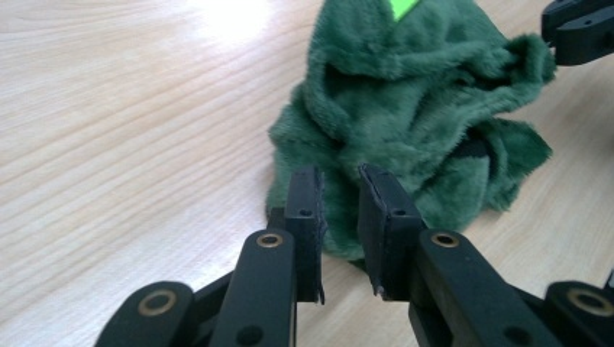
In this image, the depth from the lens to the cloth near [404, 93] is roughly 14.5 centimeters.
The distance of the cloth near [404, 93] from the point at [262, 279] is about 11.6 centimeters.
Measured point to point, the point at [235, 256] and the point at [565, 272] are 19.3 centimeters apart.
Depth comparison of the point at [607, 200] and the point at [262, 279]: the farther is the point at [607, 200].
